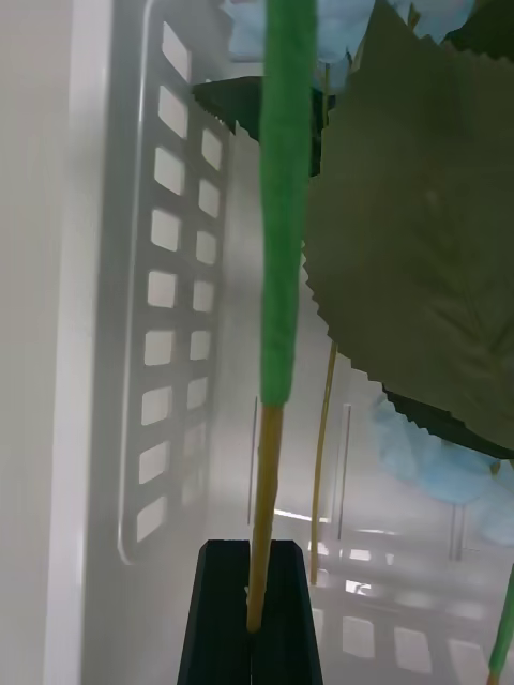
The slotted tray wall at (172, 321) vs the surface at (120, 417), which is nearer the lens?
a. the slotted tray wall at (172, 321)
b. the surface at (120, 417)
b. the surface at (120, 417)
